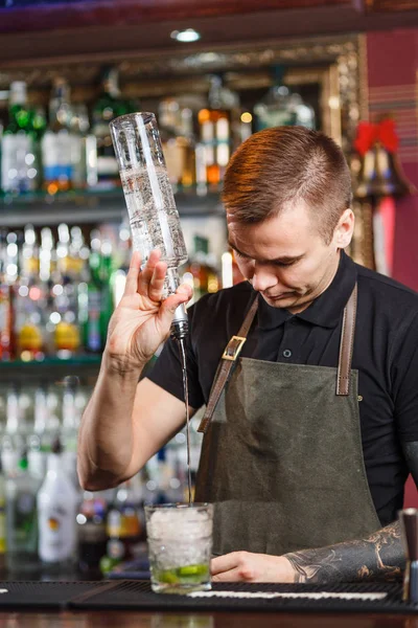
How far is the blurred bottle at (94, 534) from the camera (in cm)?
326.2
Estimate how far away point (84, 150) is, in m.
3.432
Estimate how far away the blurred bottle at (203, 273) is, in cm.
336.7
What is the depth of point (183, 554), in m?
1.311
